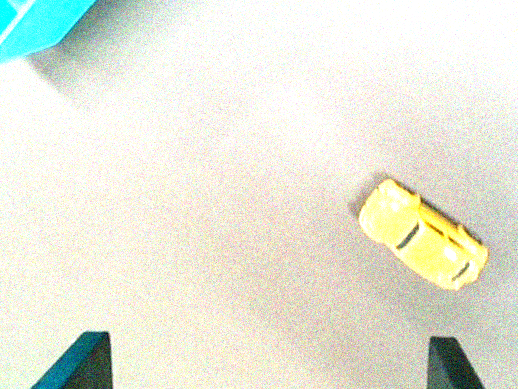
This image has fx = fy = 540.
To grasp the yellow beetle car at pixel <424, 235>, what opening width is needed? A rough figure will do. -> 5 cm
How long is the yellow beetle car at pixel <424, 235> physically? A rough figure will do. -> 11 cm
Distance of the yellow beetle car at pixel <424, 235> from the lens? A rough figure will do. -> 42 cm
